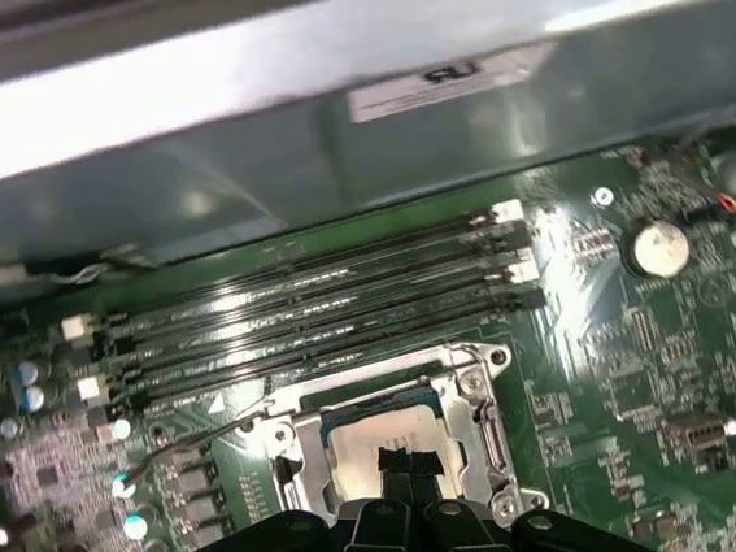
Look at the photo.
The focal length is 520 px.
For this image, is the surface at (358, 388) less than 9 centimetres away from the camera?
Nope
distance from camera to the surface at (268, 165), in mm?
Approximately 100 millimetres.
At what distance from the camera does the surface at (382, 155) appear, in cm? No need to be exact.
Approximately 12 centimetres.
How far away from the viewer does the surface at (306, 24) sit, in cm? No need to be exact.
6 centimetres or so.
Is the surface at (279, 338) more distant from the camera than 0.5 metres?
Nope
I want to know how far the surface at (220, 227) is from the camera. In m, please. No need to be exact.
It's roughly 0.16 metres from the lens.
